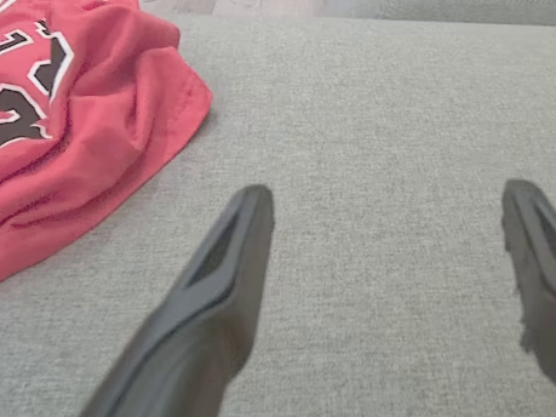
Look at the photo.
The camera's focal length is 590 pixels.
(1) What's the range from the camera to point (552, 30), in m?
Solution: It's 0.439m away.
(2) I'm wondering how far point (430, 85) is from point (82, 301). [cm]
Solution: Around 22.8cm.
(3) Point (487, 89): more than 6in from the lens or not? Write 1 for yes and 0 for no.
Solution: 1
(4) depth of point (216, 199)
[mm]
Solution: Around 278mm.
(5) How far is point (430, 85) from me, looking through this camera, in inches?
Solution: Somewhere near 13.9in.
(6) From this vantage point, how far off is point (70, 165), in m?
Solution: Approximately 0.252m.
